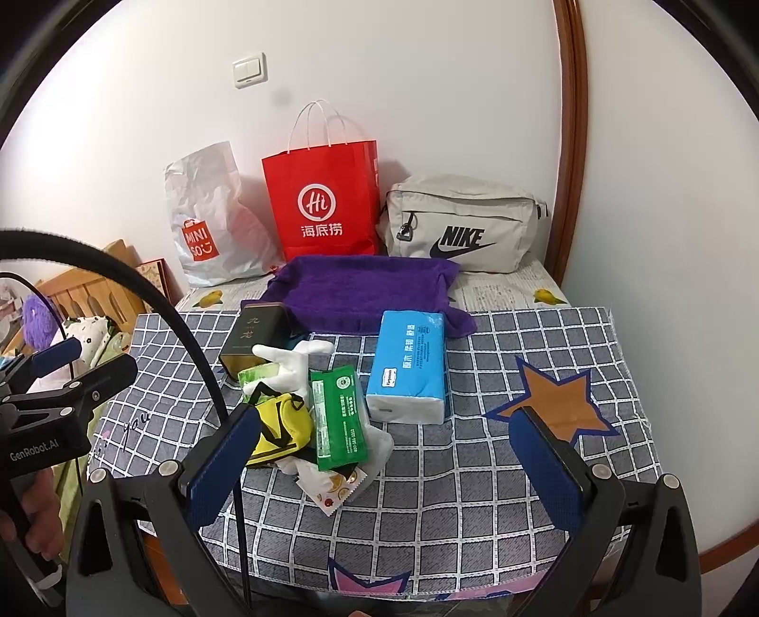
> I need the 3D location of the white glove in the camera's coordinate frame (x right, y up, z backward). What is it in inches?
(-4.7, -2.0, -13.8)
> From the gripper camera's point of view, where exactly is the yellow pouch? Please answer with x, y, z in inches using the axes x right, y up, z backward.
(-4.7, -4.7, -11.8)
